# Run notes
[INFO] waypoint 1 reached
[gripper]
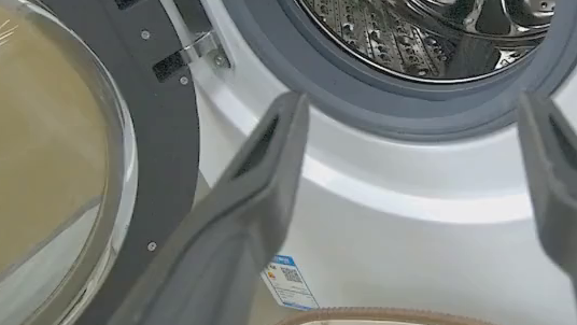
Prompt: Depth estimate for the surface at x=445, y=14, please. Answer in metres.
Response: approx. 0.756 m

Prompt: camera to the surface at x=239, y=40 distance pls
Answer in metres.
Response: approx. 0.529 m

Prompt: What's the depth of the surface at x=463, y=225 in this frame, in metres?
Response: approx. 0.493 m

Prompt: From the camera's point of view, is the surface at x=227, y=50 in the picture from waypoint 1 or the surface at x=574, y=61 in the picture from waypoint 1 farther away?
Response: the surface at x=227, y=50 in the picture from waypoint 1

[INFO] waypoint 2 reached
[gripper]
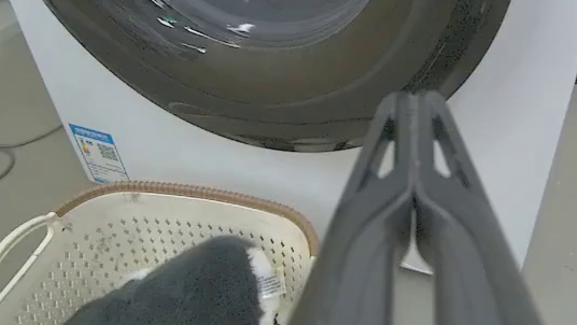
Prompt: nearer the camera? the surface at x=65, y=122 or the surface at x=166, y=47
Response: the surface at x=166, y=47

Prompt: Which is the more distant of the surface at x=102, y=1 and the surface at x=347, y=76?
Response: the surface at x=102, y=1

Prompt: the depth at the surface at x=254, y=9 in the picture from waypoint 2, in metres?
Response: approx. 0.528 m

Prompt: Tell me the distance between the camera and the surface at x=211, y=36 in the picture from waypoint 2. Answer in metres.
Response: approx. 0.531 m

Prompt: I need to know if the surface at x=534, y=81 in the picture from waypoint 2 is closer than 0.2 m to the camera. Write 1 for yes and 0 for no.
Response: 0

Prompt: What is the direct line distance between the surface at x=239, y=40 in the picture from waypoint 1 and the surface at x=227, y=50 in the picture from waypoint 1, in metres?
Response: approx. 0.021 m

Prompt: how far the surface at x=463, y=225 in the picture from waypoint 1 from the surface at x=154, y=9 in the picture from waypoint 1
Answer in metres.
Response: approx. 0.348 m

